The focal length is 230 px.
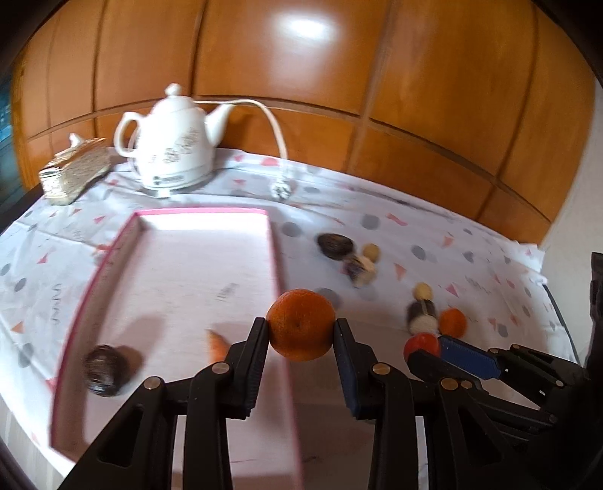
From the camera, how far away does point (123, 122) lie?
0.268 metres

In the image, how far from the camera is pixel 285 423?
138 mm

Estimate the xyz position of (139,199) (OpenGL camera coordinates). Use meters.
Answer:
(-0.275, 0.109, -0.319)

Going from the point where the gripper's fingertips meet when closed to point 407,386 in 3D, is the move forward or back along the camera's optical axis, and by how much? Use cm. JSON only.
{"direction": "back", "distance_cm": 6.4}

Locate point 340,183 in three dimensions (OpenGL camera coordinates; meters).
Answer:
(0.087, 0.166, -0.460)

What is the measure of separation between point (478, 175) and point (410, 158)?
19.8 centimetres

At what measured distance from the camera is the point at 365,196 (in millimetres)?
447

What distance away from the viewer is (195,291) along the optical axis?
8.37 inches

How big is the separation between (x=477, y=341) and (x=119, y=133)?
0.669 m

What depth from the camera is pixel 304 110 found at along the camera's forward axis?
0.397 meters

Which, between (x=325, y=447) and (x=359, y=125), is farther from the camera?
(x=359, y=125)

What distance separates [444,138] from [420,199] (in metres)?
0.158

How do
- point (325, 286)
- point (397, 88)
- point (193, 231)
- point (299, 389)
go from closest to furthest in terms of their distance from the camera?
point (299, 389) → point (325, 286) → point (193, 231) → point (397, 88)

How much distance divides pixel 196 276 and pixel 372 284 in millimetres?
202

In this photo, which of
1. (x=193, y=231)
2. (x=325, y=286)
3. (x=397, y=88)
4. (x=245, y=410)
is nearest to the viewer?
(x=245, y=410)

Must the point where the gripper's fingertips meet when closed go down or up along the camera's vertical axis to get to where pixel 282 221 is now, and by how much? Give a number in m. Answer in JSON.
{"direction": "up", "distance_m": 0.093}

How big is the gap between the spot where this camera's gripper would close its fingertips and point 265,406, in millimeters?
77

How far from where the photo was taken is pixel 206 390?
0.065m

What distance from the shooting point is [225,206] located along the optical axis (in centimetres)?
32.4

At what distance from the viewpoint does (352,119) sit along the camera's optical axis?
0.402 m

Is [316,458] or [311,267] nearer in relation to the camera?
[316,458]

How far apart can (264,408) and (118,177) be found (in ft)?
1.759

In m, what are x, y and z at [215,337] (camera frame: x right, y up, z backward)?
(-0.069, -0.062, -0.176)

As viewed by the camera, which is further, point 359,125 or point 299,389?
point 359,125

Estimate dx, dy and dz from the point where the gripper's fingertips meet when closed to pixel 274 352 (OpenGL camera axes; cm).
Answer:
(-2.0, -3.9, -4.9)

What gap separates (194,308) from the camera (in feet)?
0.651

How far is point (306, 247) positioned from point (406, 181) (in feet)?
1.095
